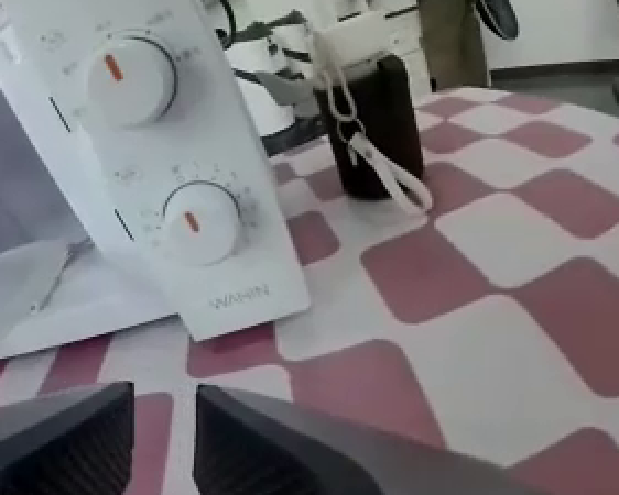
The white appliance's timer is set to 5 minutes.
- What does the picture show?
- A white appliance with two knobs stands on a pink and white checked surface near a dark container with a pale strap, seen past dark gripper jaws.
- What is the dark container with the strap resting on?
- The checked tablecloth
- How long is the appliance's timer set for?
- 5 minutes
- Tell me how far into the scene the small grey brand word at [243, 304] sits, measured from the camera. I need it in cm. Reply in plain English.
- Seen from the camera, the small grey brand word at [243, 304] lies at a depth of 18.9 cm.
